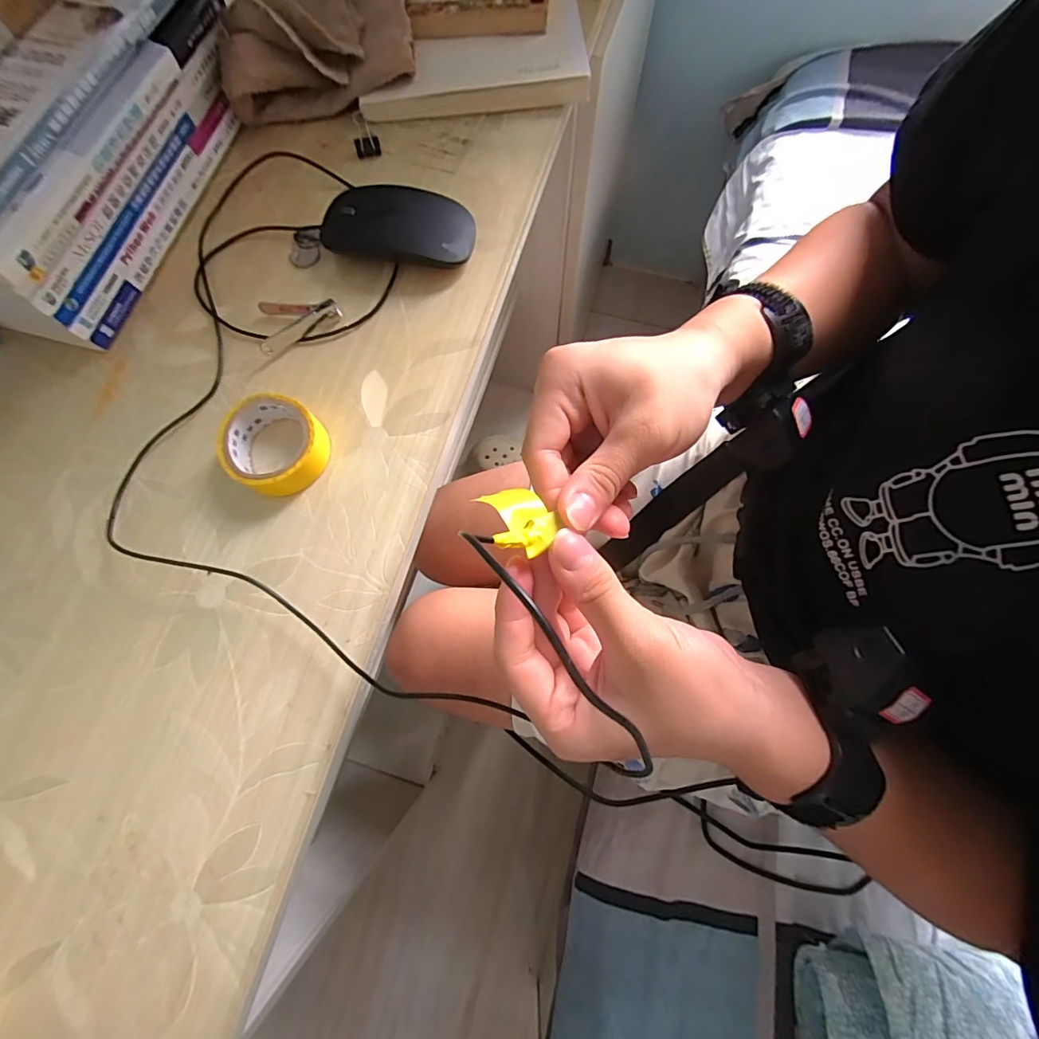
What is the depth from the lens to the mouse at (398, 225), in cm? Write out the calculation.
Edge pixels: (324, 215), (475, 234)
True size across the view ≈ 11.0 cm
Size in pixels = √((475 - 324)² + (234 - 215)²) = 152 px
Focal length ≈ 470 px
Depth = focal length · true size / size in pixels = 470 · 11.0 / 152 = 34.0 cm
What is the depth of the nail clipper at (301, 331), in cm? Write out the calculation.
Edge pixels: (261, 311), (339, 307)
True size across the view ≈ 5.5 cm
Size in pixels = √((339 - 261)² + (311 - 307)²) = 78 px
Depth = focal length · true size / size in pixels = 470 · 5.5 / 78 = 33.1 cm
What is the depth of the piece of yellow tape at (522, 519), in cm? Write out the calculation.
Edge pixels: (478, 537), (555, 537)
True size across the view ≈ 3.3 cm
Size in pixels = 555 - 478 = 77 px
Depth = focal length · true size / size in pixels = 470 · 3.3 / 77 = 20.1 cm
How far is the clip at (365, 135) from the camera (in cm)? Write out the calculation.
Edge pixels: (359, 110), (370, 159)
True size across the view ≈ 4.1 cm
Size in pixels = √((370 - 359)² + (159 - 110)²) = 50 px
Depth = focal length · true size / size in pixels = 470 · 4.1 / 50 = 38.5 cm
